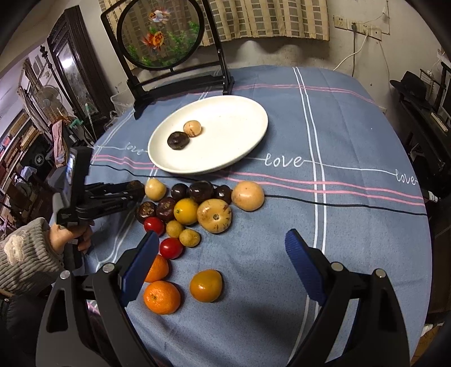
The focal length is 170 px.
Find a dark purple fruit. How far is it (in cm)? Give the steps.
Position in the image: (223, 192)
Endpoints: (214, 189), (231, 196)
Size in the image = sqrt((231 - 214)^2 + (196 - 189)^2) = 18 px
Actual size: about 2.6 cm
Depth = focal length * actual size / size in the image = 170 * 2.6 / 18 = 24.6 cm
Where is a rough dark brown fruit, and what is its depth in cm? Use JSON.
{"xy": [165, 211], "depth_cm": 25.5}
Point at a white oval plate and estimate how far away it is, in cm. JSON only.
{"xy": [234, 122], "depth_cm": 36.6}
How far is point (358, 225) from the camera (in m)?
0.176
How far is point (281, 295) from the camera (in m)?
0.163
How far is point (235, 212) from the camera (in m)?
0.247
